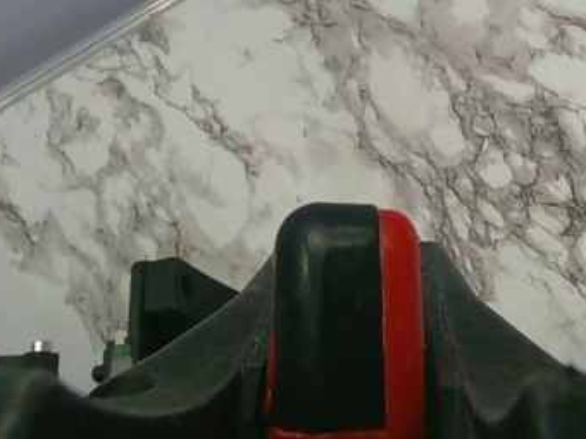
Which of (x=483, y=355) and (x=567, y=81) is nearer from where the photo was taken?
(x=483, y=355)

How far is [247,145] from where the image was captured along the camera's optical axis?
20.20 inches

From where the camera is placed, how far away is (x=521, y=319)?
1.372 feet

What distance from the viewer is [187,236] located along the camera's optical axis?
1.619ft

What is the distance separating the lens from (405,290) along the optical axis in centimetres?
8.9

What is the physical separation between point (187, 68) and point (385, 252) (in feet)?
1.610

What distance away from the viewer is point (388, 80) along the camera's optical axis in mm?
509

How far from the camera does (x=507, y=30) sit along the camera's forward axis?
50.5 centimetres

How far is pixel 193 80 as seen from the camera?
54.7 cm

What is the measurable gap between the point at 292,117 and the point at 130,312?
0.287m

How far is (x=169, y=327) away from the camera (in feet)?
0.852

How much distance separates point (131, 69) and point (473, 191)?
29.4cm

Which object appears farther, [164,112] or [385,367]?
[164,112]

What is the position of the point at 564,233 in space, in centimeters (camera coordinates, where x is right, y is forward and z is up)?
(18.1, 43.3, -1.0)

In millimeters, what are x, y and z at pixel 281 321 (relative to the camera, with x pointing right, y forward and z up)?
(-1, 88, -13)

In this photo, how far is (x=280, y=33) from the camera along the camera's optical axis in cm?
54.9

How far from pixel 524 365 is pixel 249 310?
0.046m

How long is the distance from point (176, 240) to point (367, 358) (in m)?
0.420

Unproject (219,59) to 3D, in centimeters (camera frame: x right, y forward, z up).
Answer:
(-5.8, 55.1, 12.9)

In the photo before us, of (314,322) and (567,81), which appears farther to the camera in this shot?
(567,81)

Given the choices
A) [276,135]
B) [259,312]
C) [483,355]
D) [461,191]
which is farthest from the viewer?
[276,135]

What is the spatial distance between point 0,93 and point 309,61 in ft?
0.884

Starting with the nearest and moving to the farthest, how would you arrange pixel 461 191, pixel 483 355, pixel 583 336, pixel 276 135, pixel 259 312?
pixel 483 355 → pixel 259 312 → pixel 583 336 → pixel 461 191 → pixel 276 135
